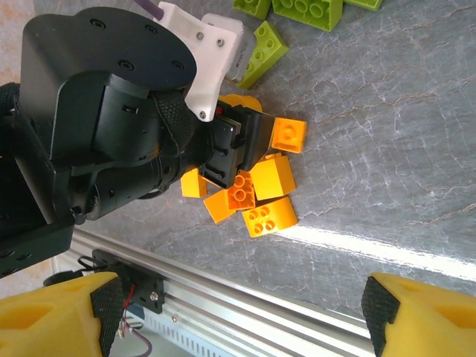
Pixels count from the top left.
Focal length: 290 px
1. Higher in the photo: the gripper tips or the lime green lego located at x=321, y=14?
The lime green lego located at x=321, y=14.
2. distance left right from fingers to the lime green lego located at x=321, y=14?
7.0 centimeters right.
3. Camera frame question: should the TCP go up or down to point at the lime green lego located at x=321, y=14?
Up.
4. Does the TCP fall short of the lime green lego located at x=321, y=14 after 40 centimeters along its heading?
No.
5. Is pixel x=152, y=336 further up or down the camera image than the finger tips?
Down.
